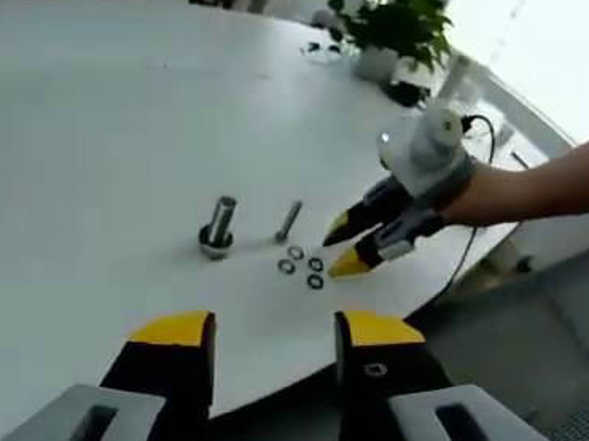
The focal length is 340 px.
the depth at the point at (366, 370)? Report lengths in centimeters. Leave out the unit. 8.5
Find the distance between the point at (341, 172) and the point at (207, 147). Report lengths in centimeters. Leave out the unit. 21.6
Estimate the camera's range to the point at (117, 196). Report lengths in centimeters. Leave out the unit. 33.3
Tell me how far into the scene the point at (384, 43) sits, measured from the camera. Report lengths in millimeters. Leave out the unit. 895
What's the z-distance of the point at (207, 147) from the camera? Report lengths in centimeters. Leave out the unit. 45.3
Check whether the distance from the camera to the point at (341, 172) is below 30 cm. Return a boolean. False
